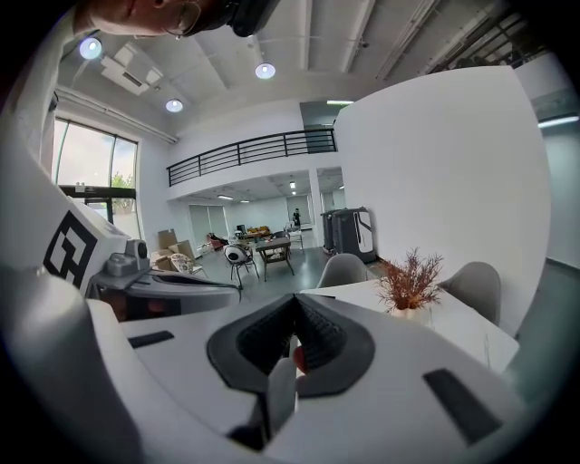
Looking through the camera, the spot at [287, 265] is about 3021 mm away.
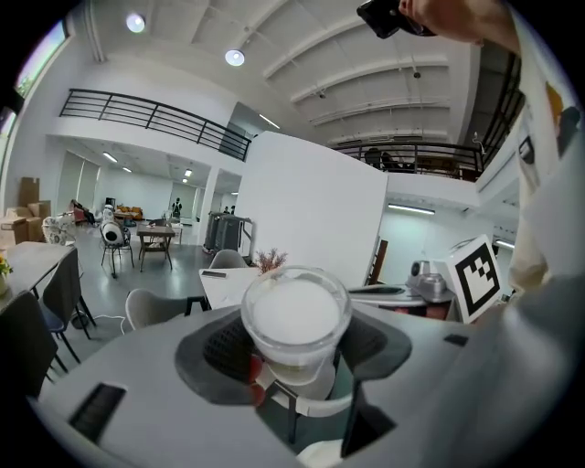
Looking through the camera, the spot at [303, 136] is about 5762 mm away.
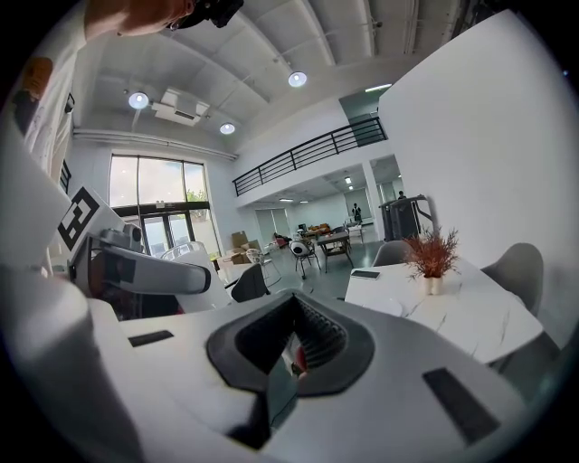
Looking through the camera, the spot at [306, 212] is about 7118 mm away.
